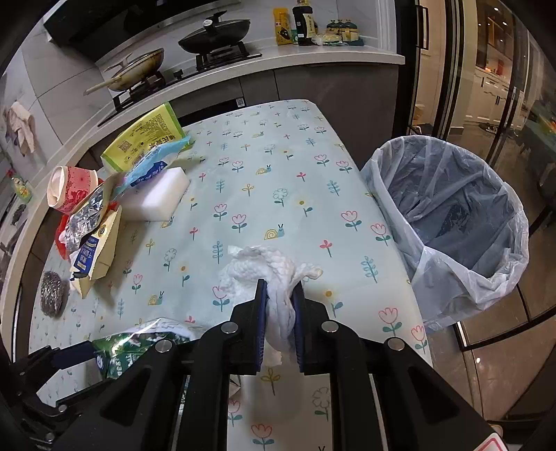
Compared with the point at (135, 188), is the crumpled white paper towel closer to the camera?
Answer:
yes
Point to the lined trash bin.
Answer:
(452, 222)
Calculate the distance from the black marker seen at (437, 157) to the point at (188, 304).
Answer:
I'd need a view that shows the black marker, and this one doesn't.
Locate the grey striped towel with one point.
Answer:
I can't answer that: there isn't a grey striped towel in the photo.
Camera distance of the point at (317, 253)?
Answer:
It's 182 mm away.
